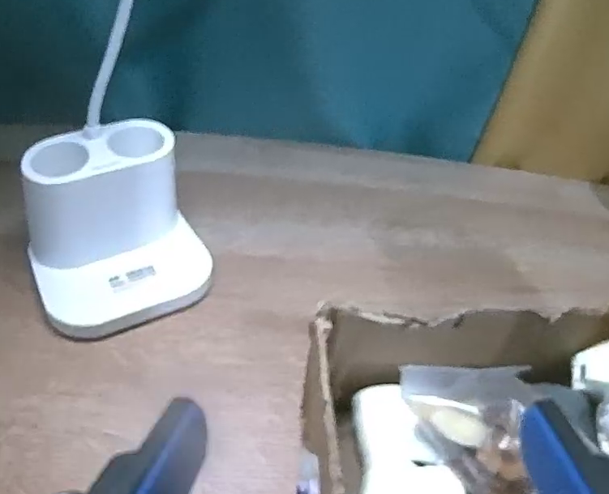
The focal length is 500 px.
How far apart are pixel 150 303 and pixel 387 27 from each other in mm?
279

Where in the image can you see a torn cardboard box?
(339, 347)

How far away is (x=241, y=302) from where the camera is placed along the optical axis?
28.4 cm

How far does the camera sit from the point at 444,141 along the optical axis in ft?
1.494

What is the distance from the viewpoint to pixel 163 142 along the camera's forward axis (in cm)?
27.4

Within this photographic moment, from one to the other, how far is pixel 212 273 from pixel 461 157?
0.956 feet

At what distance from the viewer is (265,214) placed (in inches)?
13.94

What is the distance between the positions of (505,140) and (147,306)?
1.208ft

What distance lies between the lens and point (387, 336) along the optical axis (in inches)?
7.80

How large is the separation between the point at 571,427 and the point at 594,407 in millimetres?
137

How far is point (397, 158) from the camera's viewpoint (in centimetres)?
45.4

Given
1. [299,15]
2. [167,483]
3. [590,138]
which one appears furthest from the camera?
[590,138]

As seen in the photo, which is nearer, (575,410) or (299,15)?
(575,410)

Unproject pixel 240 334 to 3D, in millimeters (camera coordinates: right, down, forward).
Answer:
(-35, 46, 264)

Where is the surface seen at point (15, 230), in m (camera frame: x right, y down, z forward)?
(-0.200, -0.014, 0.301)

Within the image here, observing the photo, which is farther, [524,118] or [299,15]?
[524,118]

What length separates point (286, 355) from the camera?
0.258 metres

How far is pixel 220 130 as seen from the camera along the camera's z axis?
438 millimetres
